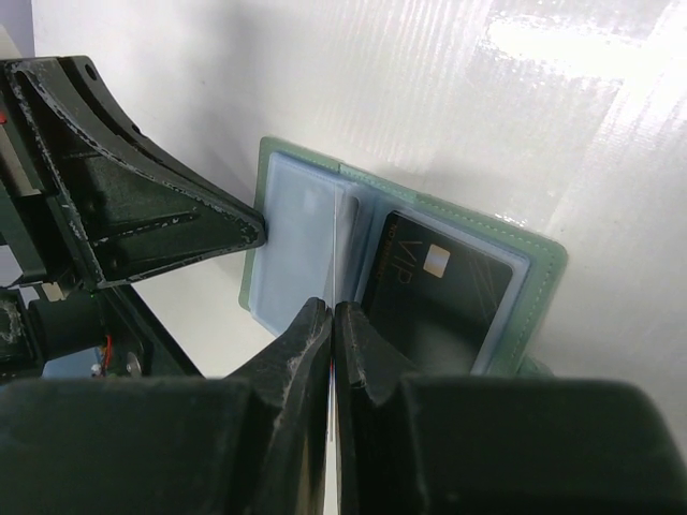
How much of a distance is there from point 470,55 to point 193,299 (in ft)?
0.81

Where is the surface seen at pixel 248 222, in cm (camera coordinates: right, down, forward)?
(-4.8, -1.8, 20.8)

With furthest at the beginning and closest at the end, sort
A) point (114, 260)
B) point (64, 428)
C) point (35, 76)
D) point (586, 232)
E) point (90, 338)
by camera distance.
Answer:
point (90, 338) → point (114, 260) → point (35, 76) → point (586, 232) → point (64, 428)

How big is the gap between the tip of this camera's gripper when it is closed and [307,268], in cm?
5.4

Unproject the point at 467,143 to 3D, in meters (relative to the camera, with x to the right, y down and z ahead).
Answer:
(0.045, -0.041, 0.147)

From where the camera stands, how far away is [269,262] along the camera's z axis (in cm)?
21.9

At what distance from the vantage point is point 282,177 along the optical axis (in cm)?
20.2

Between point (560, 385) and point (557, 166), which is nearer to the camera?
point (560, 385)

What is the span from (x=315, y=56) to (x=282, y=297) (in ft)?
0.39

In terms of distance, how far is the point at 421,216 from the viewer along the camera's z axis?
16.1 cm

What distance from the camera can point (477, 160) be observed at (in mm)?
146

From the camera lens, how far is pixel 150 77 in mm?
279

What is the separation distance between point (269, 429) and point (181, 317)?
30.8 centimetres

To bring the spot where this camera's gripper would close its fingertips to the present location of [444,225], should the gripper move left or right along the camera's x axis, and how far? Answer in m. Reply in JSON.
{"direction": "right", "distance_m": 0.041}

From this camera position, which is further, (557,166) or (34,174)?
(34,174)

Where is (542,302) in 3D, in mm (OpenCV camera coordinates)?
(68, 15, 140)

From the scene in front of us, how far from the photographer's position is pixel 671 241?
0.12 meters

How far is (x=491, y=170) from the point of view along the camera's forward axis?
0.472 feet

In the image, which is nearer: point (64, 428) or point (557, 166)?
point (64, 428)

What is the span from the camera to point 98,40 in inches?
12.73

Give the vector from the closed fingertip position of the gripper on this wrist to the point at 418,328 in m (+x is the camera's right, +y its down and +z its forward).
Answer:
(0.033, 0.010, 0.020)

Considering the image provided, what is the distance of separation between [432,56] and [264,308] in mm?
148

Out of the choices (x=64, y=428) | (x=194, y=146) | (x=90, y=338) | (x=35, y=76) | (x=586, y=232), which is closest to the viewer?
(x=64, y=428)

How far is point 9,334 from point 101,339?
0.264ft

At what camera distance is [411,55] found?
0.15 meters

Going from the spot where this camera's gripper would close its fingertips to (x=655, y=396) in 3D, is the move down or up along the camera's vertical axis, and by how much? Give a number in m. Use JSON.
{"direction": "down", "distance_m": 0.024}

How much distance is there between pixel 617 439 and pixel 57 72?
0.22 meters
